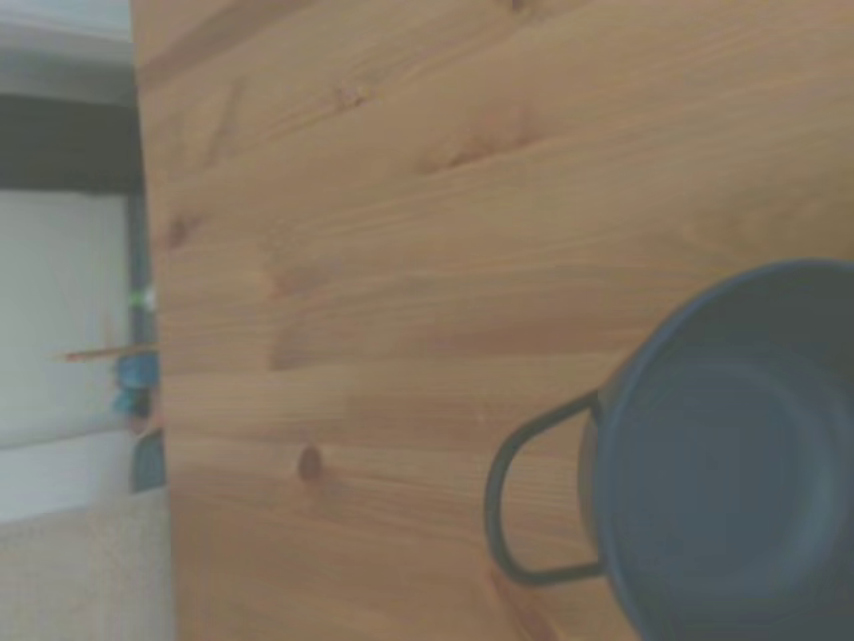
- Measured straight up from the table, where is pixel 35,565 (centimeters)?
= 9.1
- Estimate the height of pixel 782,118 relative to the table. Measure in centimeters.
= 0.0
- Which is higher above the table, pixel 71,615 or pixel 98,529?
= pixel 71,615
